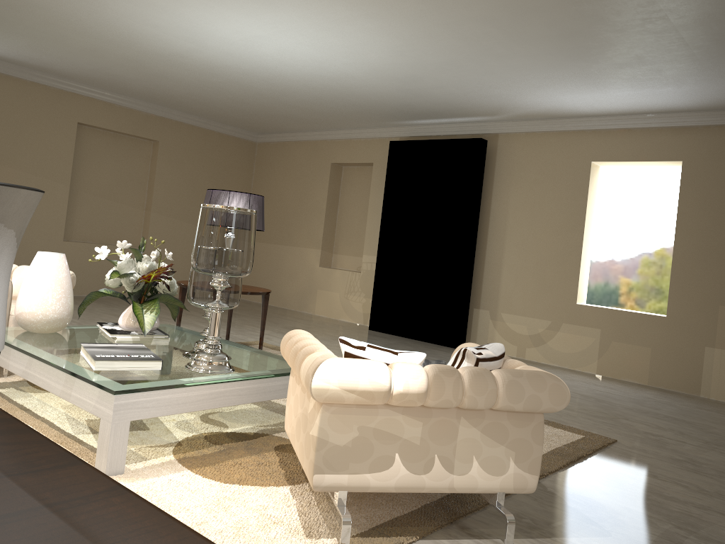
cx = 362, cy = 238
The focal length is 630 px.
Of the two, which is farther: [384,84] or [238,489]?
[384,84]

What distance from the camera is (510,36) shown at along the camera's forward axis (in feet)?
13.4

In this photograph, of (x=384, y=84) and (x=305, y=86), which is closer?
(x=384, y=84)

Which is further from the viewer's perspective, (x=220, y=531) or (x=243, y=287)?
(x=243, y=287)

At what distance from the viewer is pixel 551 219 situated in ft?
19.9

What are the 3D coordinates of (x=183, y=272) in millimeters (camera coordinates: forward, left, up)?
(8185, 2334, -443)

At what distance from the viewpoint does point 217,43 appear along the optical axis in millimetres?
4940

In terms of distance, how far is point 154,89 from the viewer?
6.84m

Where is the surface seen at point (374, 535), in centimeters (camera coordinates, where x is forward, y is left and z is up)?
(193, -4, -91)

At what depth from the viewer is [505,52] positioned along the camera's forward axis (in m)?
4.38

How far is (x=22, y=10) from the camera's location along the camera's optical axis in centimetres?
468

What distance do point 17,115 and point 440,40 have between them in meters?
4.67

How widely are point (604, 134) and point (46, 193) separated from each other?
5766mm

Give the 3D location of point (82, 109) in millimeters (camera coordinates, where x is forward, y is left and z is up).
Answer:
(7018, 3134, 1443)

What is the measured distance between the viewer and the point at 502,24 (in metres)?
3.89

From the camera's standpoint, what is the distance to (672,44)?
389 centimetres

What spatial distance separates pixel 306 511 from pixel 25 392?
5.72 feet

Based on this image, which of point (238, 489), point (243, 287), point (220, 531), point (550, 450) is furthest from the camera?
point (243, 287)

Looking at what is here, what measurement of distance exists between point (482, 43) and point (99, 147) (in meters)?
4.98

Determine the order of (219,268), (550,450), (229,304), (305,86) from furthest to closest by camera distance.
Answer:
(305,86) > (550,450) > (229,304) > (219,268)

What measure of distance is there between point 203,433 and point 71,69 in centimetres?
498

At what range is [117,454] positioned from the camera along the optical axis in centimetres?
215

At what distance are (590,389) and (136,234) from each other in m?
5.56
